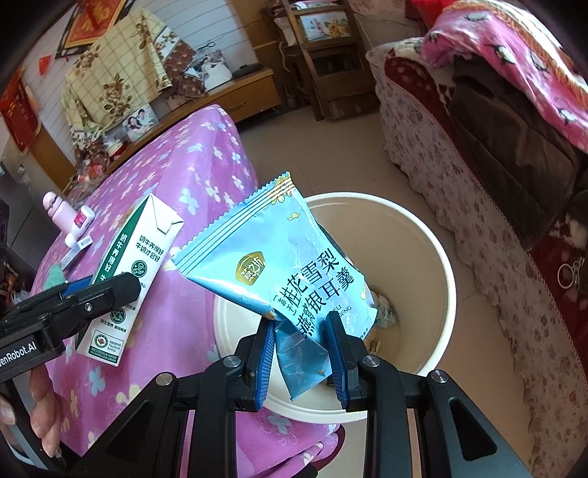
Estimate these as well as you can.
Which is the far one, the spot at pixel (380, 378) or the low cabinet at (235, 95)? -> The low cabinet at (235, 95).
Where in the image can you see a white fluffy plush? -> Not in this picture.
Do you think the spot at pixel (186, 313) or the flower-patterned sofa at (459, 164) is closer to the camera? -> The spot at pixel (186, 313).
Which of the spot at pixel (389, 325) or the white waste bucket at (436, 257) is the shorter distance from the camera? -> The white waste bucket at (436, 257).
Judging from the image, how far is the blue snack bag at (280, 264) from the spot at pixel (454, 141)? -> 44.8 cm.
